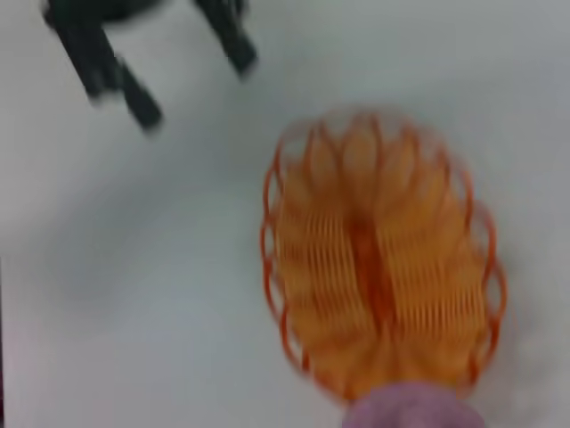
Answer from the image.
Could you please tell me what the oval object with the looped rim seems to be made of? Plastic, it seems
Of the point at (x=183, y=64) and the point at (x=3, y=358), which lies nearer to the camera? The point at (x=3, y=358) is in front.
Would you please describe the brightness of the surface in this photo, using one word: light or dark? Light
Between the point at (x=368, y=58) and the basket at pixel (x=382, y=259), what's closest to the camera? The basket at pixel (x=382, y=259) is the nearer one.
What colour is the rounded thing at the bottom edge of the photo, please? Pinkish purple
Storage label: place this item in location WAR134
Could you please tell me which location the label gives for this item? WAR134
